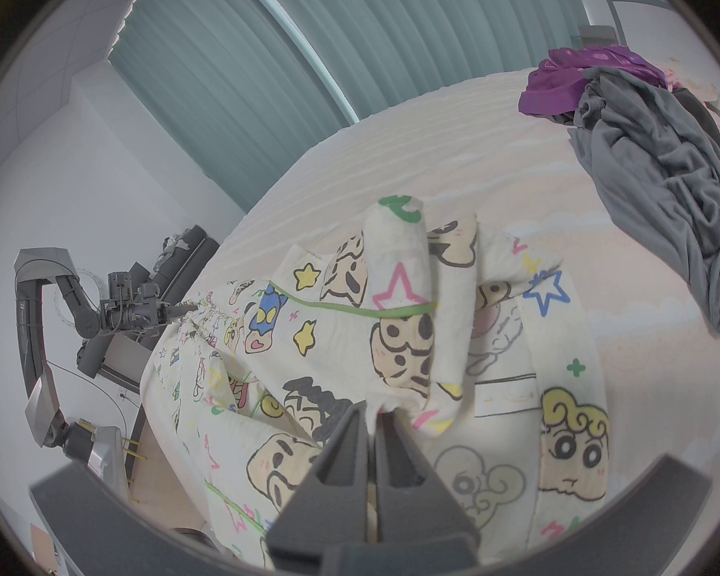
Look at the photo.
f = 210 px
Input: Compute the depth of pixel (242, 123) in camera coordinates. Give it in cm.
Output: 137.3 centimeters.
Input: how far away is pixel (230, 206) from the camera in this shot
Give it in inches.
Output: 82.3 inches.
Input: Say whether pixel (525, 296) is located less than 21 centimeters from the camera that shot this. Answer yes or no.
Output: Yes.
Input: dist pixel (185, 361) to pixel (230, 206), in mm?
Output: 2447 millimeters.
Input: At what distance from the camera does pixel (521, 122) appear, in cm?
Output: 21.5 centimeters.
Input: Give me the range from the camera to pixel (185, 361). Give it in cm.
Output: 22.9 centimeters.
